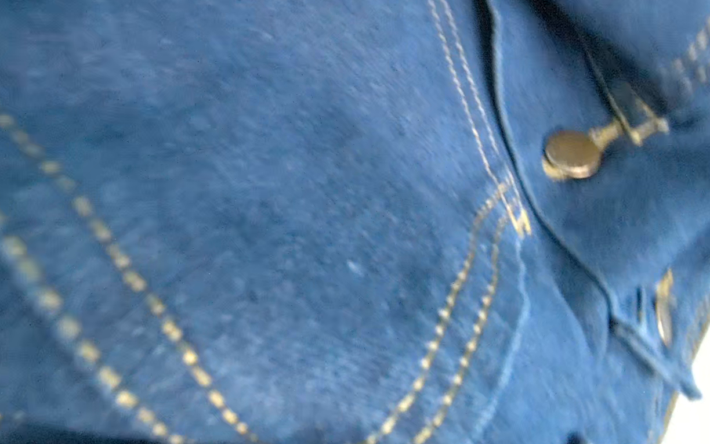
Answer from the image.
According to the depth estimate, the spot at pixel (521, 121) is 13 centimetres from the camera.
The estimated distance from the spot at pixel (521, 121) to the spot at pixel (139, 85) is 11 centimetres.
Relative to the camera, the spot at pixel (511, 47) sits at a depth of 12 centimetres.
